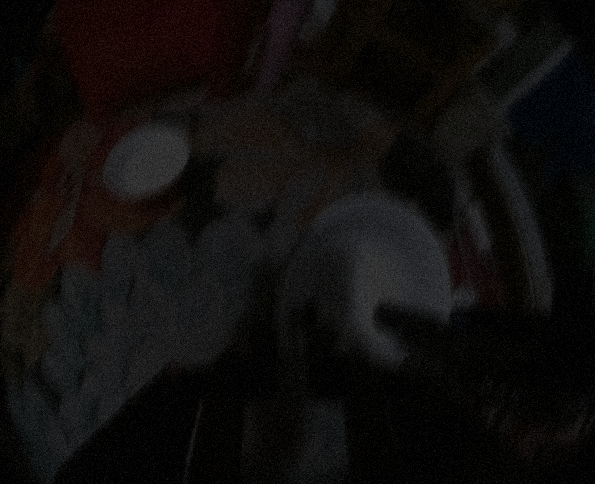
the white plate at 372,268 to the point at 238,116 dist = 0.334 m.
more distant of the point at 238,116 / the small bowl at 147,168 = The point at 238,116.
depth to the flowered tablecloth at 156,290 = 0.213 m.
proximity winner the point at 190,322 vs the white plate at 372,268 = The white plate at 372,268.
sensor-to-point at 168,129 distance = 0.226 m.
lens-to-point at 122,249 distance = 0.211 m.
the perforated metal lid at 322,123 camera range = 0.338 m.
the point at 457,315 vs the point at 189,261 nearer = The point at 457,315.
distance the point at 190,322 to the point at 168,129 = 0.234 m.
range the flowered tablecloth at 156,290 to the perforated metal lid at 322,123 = 0.342 m.
